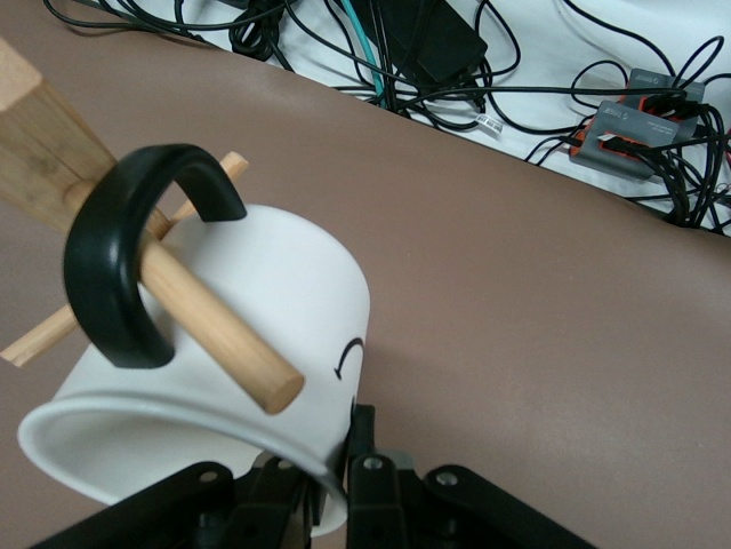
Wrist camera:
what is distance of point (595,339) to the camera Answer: I'd estimate 46.0 cm.
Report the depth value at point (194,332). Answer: Roughly 9.8 cm from the viewpoint.
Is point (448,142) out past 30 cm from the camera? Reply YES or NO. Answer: YES
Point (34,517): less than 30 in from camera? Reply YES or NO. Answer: YES
